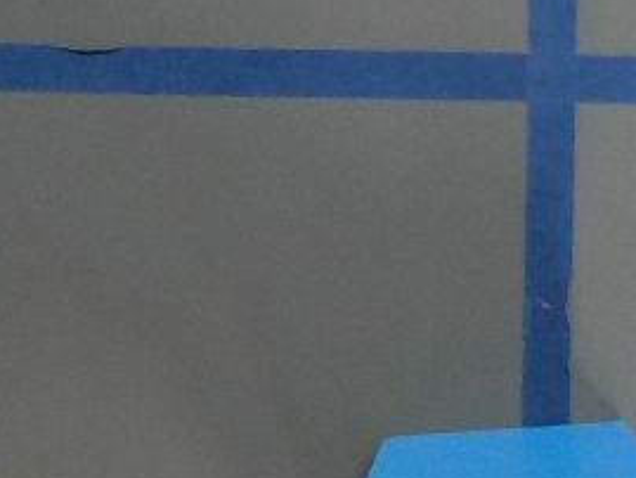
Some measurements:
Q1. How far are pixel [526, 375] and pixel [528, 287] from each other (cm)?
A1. 1.8 centimeters.

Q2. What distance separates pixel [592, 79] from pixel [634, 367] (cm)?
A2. 6.0 centimeters.

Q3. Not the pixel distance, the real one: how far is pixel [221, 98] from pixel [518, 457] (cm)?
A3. 9.3 centimeters.

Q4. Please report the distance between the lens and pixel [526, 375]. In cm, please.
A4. 22.3 centimeters.

